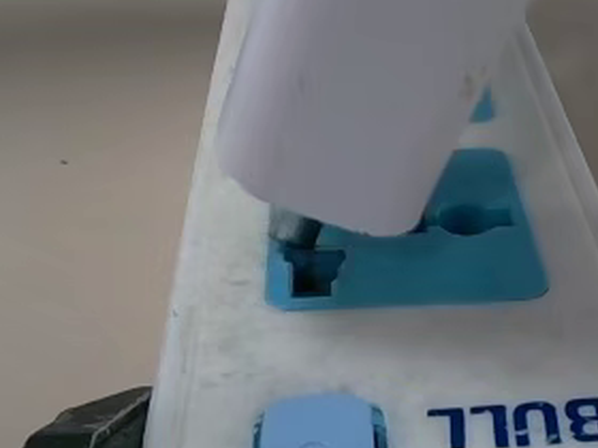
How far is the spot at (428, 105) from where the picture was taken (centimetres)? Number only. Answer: 7.8
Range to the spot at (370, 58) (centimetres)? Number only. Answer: 7.5
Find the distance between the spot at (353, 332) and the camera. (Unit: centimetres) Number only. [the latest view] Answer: 8.8
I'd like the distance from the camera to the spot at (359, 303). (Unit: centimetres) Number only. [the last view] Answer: 9.1
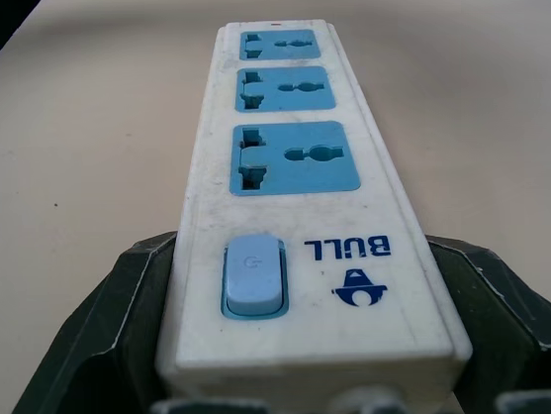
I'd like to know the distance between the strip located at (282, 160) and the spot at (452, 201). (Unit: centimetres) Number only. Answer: 6.8
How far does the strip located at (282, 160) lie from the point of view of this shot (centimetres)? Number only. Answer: 10.3
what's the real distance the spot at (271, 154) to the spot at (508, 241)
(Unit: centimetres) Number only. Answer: 8.0
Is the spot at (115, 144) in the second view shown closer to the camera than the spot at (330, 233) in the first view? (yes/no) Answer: no
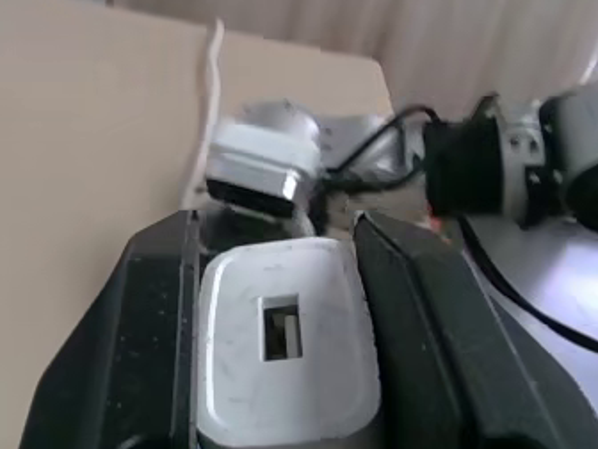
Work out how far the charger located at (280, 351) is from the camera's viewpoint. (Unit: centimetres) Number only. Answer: 8.2
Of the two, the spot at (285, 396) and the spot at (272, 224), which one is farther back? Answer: spot at (272, 224)
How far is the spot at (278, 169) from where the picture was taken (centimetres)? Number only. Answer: 31.7
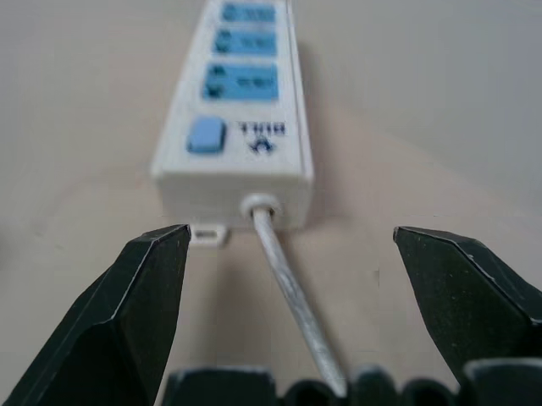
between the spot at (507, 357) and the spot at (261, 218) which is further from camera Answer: spot at (261, 218)
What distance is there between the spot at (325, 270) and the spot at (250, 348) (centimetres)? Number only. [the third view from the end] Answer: 2.1
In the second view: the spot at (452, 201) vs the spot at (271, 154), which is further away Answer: spot at (452, 201)
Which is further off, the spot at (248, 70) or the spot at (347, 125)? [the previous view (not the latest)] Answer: spot at (248, 70)
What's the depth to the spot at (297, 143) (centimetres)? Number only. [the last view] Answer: 12.7
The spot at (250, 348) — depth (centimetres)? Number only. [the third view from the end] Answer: 6.5
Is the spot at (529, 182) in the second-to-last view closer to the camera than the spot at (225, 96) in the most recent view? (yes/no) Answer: no
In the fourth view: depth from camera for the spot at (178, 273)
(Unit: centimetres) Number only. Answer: 9.1
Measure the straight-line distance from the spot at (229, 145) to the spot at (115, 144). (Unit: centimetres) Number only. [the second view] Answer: 7.7
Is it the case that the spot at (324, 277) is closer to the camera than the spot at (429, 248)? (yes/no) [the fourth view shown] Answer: no
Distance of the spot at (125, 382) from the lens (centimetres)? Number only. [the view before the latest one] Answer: 6.3
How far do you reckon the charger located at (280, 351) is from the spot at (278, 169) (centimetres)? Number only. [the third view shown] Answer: 23.8
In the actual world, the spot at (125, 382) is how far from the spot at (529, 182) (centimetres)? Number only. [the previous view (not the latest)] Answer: 35.4
